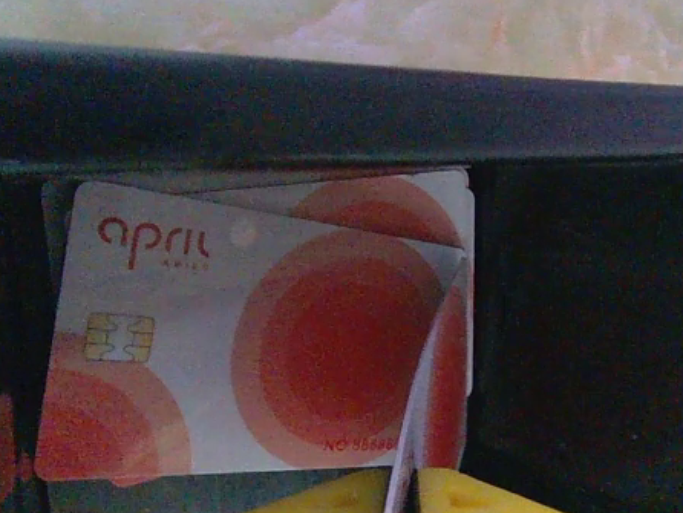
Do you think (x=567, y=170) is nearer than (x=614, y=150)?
No

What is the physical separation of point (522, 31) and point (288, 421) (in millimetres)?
118

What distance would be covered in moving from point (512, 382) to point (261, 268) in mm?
65

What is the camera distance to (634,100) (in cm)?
7.4

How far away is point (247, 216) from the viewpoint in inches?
4.74

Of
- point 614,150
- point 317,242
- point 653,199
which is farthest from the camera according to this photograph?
point 317,242

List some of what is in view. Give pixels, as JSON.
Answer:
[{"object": "credit card", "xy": [441, 366]}]

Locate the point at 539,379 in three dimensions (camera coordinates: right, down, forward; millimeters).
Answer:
(45, 28, 131)

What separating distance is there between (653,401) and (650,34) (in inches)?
5.12

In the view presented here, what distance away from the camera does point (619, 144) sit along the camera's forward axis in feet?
0.245

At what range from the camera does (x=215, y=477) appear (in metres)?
0.133

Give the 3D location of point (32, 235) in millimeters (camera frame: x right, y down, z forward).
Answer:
(-53, -4, 110)

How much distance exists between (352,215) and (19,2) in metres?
0.072

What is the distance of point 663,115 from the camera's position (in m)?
0.077

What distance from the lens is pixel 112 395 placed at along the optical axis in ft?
0.374

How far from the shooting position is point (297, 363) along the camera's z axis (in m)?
0.128

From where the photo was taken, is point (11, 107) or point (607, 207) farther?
point (607, 207)

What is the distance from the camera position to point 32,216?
109 millimetres
